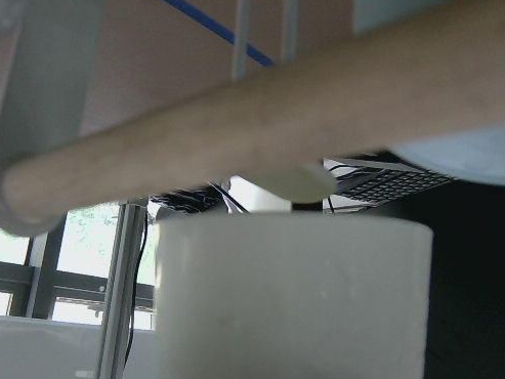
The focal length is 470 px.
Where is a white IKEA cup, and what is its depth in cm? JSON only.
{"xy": [291, 322], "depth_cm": 8.5}
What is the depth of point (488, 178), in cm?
9.9
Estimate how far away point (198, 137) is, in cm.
6.3
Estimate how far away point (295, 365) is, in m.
0.087
